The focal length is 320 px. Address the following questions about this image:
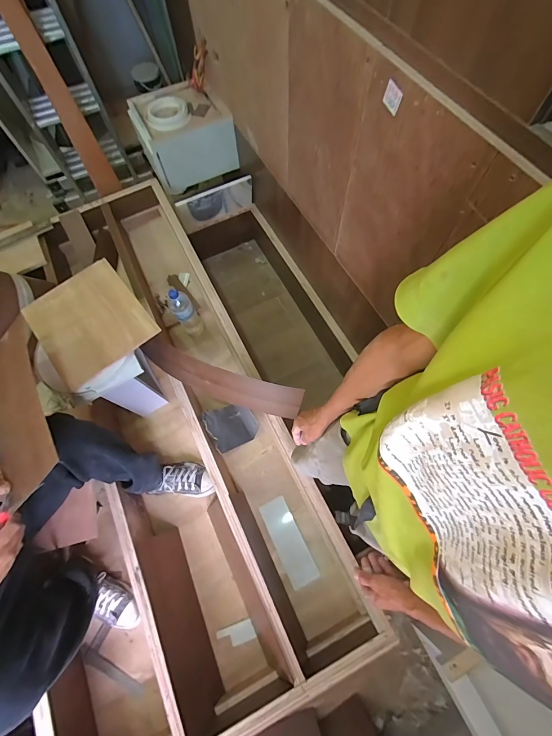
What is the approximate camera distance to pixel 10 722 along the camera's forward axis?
1.877 feet

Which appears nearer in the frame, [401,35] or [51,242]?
[401,35]

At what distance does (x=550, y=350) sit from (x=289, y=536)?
3.397 ft

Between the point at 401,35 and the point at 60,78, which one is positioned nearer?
the point at 401,35

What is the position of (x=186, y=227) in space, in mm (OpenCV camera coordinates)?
(-433, -674, 1532)

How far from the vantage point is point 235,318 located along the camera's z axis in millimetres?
1580

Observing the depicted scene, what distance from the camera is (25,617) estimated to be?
2.237ft

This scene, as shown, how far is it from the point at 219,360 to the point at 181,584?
77.0 centimetres

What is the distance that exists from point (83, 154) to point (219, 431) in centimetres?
153.4

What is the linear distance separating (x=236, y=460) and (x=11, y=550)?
0.640 m

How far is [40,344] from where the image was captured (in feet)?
2.984

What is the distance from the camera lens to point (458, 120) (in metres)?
0.518

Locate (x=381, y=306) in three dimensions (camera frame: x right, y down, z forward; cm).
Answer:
(31.8, -18.5, 95.6)

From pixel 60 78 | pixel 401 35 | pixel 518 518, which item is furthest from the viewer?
pixel 60 78

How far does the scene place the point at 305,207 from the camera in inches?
44.26

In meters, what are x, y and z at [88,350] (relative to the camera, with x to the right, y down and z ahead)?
(-0.531, -0.050, 0.899)

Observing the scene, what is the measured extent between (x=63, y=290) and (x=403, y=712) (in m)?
1.739

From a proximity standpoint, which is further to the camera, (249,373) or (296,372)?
(296,372)

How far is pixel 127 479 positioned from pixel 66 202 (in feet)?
5.885

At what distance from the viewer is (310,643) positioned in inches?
36.28

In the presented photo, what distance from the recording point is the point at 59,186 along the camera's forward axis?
6.243 feet

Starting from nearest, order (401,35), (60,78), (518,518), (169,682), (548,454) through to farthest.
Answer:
(548,454)
(518,518)
(401,35)
(169,682)
(60,78)

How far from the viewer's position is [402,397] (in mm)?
414
